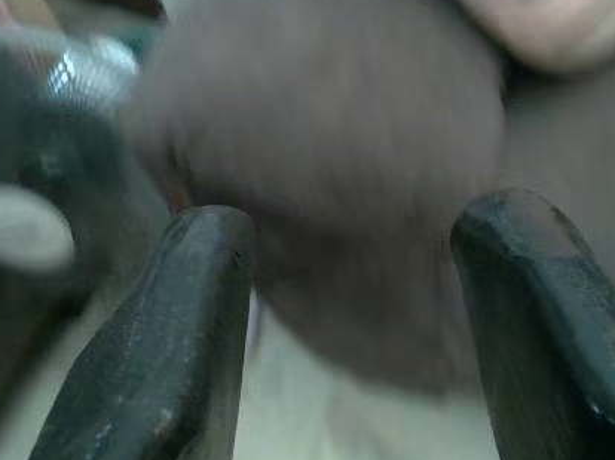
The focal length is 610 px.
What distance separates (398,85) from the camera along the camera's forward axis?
39.8cm

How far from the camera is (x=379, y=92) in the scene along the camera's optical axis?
0.392 m

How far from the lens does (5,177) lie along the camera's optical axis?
0.613m

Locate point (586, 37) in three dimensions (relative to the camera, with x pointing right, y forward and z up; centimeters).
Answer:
(21.2, 44.6, 14.7)

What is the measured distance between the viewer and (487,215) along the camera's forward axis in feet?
0.295

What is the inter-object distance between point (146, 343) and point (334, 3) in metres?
0.399

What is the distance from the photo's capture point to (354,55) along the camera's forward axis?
398 millimetres

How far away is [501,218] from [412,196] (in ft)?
1.036

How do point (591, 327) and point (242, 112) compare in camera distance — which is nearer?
point (591, 327)

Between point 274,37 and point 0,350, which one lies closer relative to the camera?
point 274,37

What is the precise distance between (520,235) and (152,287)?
0.156 feet

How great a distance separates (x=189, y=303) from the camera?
0.221 feet

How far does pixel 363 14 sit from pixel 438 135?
0.342 ft

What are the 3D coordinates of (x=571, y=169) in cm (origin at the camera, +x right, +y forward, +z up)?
(19.9, 45.0, 4.6)

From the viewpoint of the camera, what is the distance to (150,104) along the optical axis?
41.1cm

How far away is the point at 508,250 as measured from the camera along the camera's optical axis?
0.255 feet

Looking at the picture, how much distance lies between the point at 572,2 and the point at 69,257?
20.54 inches

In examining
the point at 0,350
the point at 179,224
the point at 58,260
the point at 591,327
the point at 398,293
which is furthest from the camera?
the point at 0,350

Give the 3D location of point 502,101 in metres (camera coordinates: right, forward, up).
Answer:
(0.162, 0.492, 0.107)

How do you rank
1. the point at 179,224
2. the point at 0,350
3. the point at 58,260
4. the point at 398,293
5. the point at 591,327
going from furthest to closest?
the point at 0,350, the point at 58,260, the point at 398,293, the point at 179,224, the point at 591,327

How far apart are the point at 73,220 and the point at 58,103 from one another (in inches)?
5.18

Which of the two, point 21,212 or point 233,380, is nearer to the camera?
point 233,380

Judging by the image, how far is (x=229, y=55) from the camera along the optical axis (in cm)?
40.0
